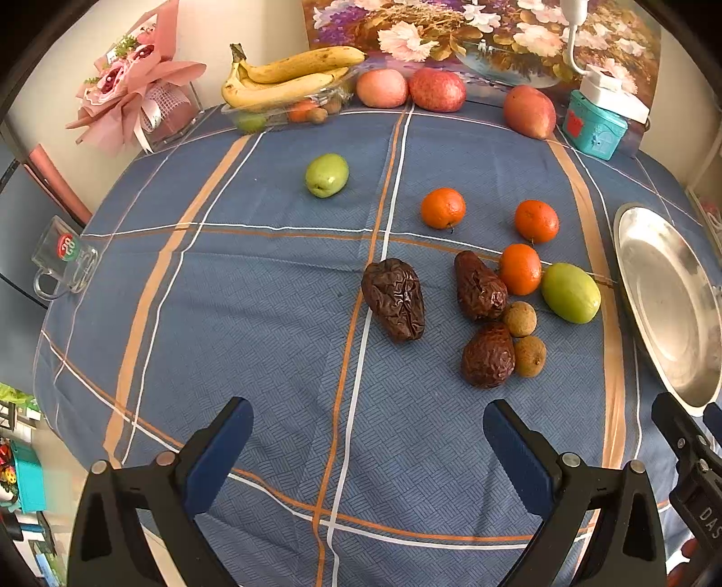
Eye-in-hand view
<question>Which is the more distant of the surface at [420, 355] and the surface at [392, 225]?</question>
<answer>The surface at [392, 225]</answer>
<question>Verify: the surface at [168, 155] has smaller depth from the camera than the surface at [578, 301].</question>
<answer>No</answer>
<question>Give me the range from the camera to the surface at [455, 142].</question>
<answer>0.260 m</answer>
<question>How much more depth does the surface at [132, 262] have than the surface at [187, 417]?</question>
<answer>0.077 m</answer>
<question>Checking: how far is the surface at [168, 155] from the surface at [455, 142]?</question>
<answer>0.502 m</answer>
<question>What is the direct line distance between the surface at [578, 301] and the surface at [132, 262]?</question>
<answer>0.453 m</answer>
